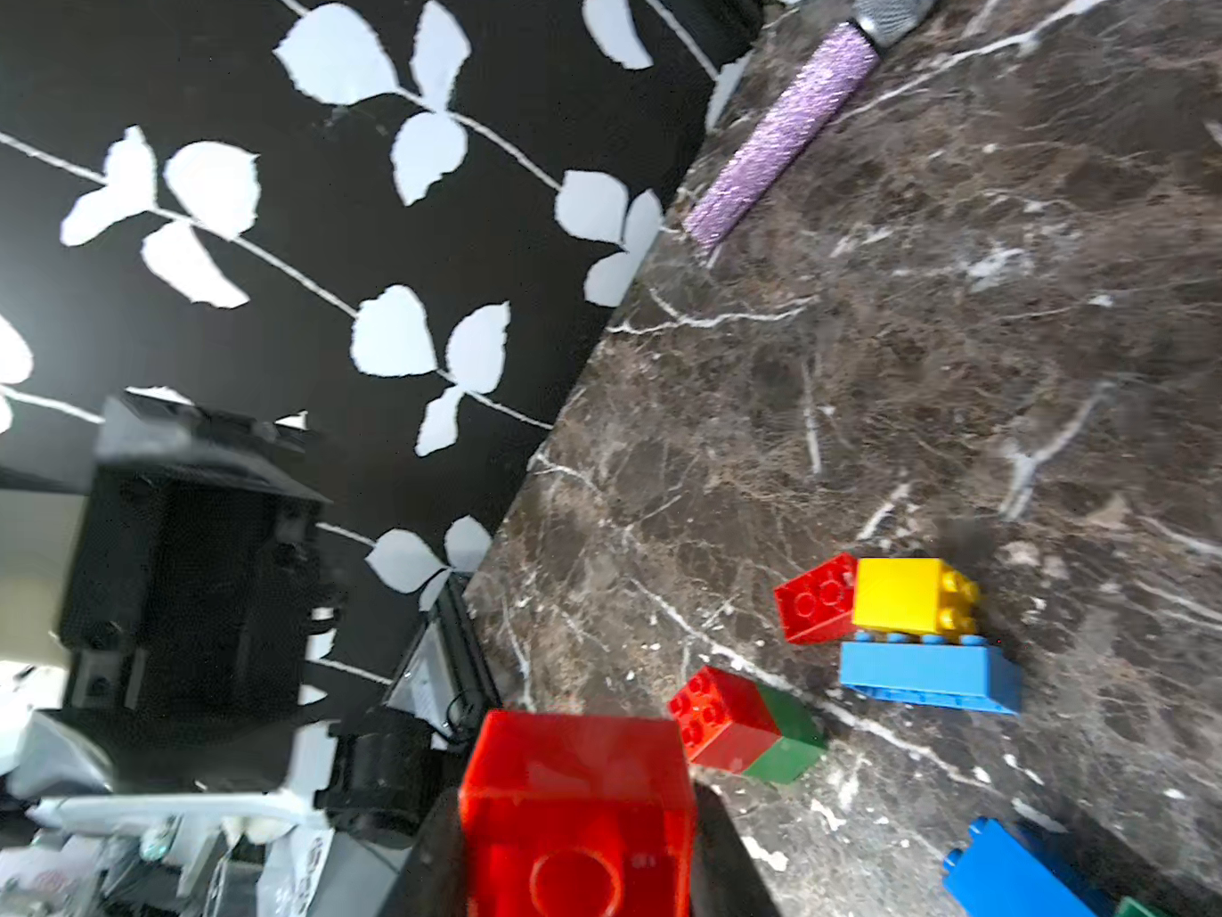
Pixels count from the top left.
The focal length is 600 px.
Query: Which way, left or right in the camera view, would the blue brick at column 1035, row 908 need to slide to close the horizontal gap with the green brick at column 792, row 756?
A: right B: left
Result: B
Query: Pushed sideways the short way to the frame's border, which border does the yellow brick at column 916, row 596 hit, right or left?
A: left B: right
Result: B
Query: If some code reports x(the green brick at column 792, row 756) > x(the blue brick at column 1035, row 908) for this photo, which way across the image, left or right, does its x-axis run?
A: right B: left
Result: B
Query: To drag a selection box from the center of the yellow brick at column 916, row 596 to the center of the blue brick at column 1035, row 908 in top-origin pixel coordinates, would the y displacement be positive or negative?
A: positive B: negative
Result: A
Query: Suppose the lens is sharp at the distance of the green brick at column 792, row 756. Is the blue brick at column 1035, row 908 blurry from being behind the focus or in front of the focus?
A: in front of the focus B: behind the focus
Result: A
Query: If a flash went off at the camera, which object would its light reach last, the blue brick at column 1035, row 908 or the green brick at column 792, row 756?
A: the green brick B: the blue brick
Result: A
